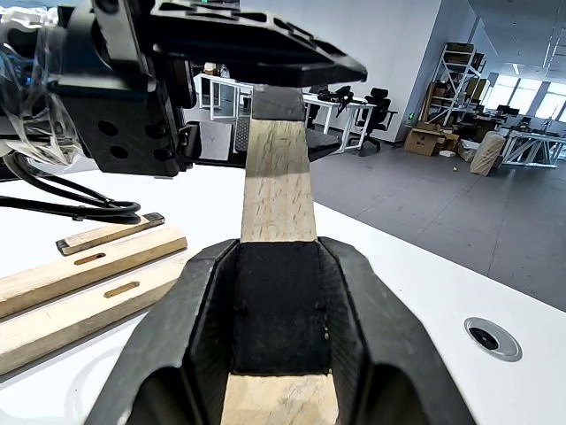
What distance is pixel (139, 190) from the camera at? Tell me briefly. Pixel (139, 190) appears at a camera distance of 20.3 in.
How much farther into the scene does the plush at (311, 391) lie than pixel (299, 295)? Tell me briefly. This photo doesn't show any plush.
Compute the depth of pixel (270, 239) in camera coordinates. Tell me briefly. Looking through the camera, pixel (270, 239) is about 3.8 in away.
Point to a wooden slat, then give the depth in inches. (276, 189), 4.4 in
